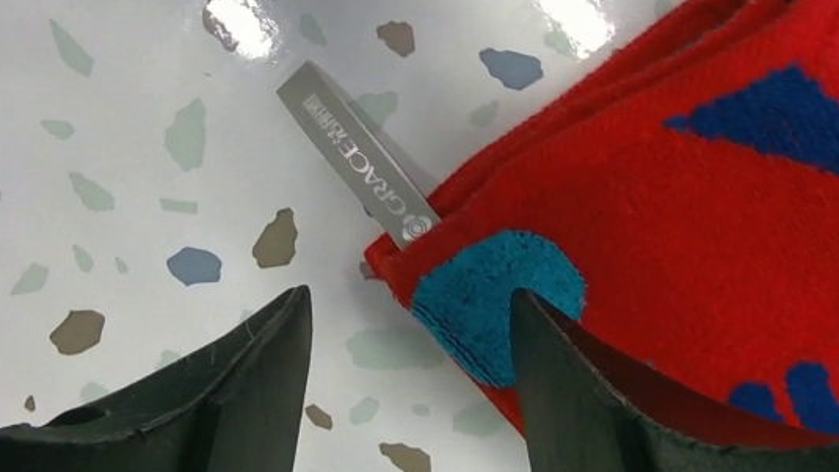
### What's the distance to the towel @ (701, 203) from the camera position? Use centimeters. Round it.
Approximately 14 cm.

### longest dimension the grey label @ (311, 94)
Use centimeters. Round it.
5 cm, roughly.

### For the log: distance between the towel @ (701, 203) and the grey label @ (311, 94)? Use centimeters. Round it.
Straight line: 10 cm.

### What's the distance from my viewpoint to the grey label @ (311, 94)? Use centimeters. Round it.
The depth is 16 cm.

